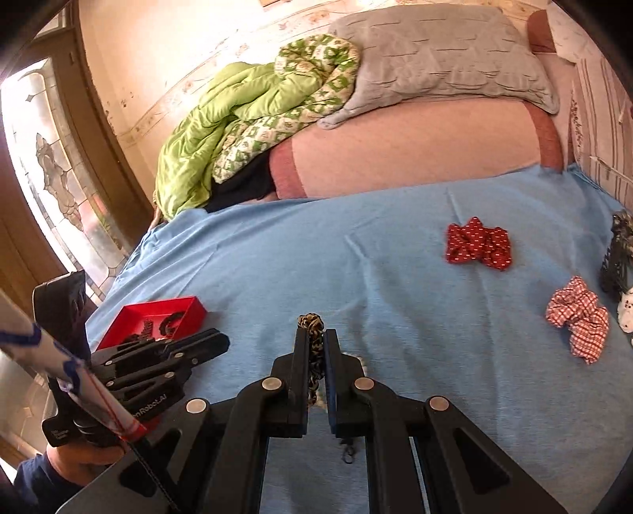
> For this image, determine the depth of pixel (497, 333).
18.0 centimetres
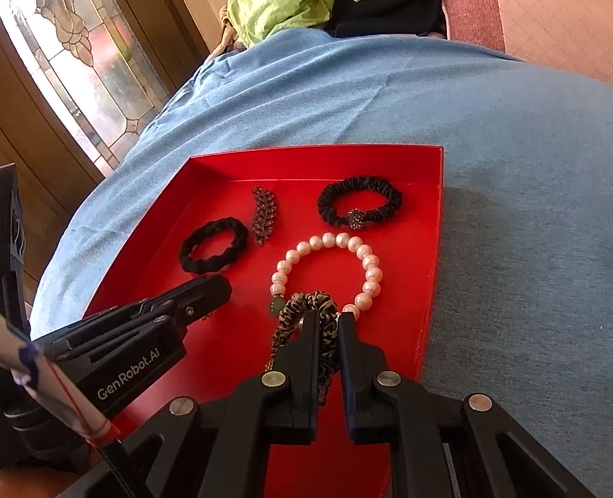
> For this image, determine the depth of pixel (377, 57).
37.1 centimetres
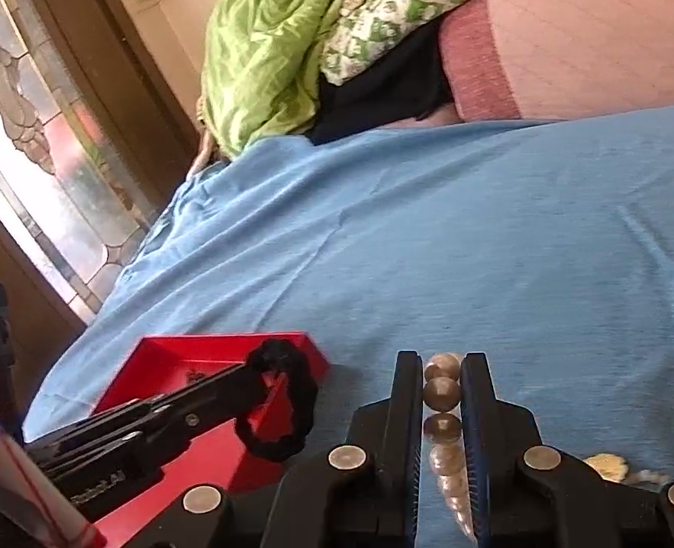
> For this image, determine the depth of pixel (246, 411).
20.0 centimetres
